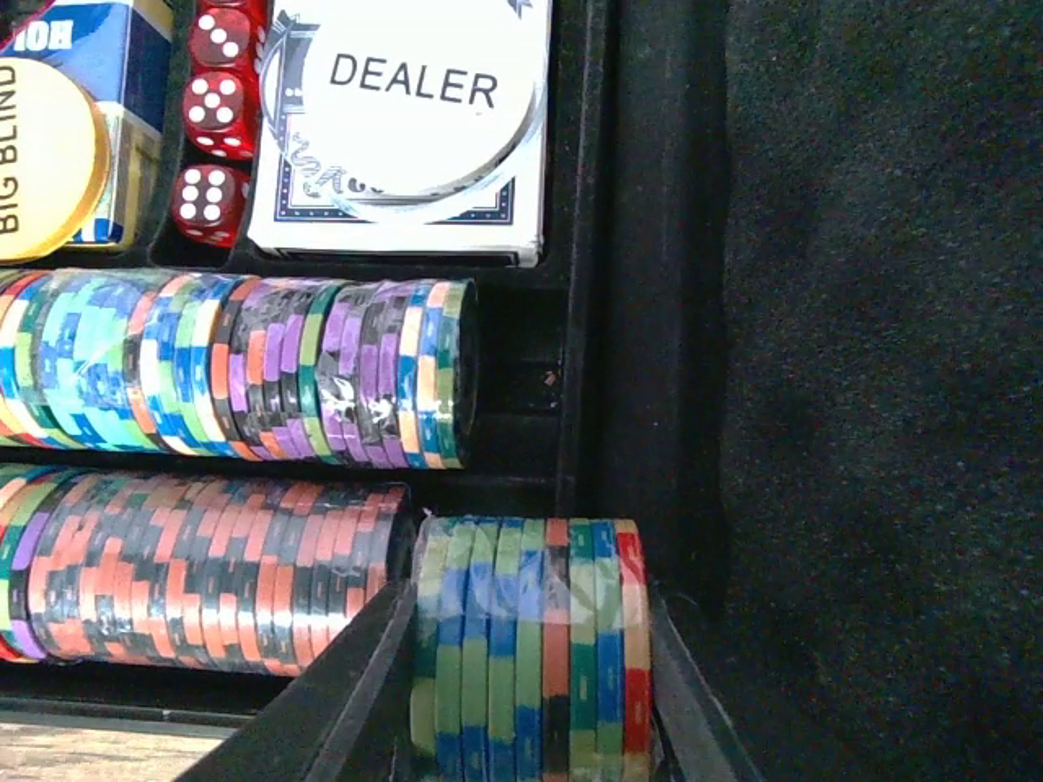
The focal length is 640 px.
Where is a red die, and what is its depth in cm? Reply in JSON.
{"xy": [207, 207], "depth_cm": 14.9}
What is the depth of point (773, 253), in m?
0.114
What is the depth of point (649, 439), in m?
0.121
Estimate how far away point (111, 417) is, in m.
0.125
